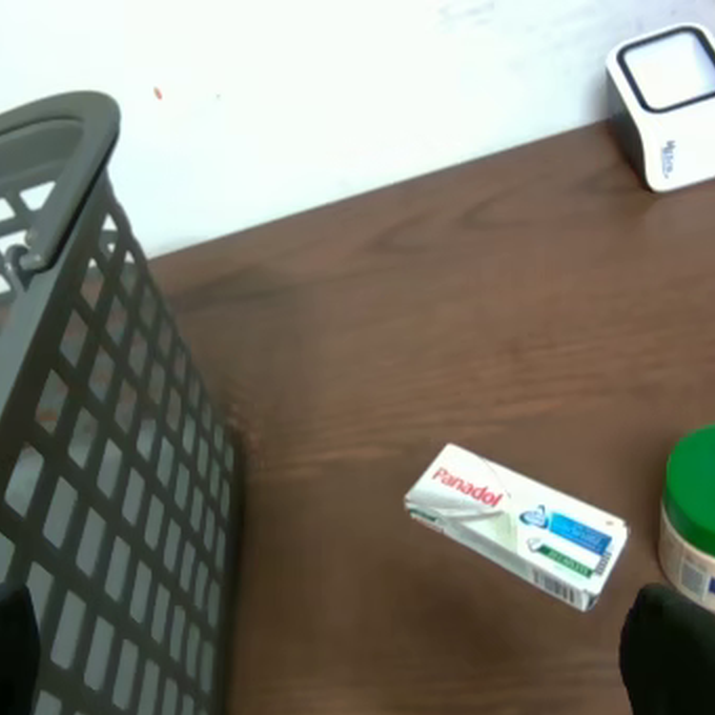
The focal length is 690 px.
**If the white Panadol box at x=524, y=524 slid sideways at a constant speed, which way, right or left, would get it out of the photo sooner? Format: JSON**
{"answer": "right"}

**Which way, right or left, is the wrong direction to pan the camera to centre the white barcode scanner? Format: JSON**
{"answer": "left"}

